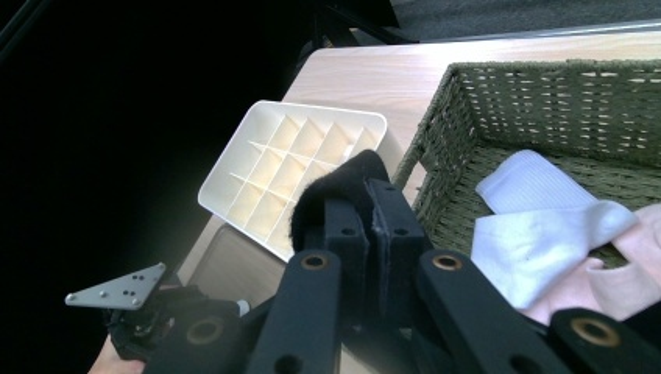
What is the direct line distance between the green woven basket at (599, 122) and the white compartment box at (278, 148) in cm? 41.0 centimeters
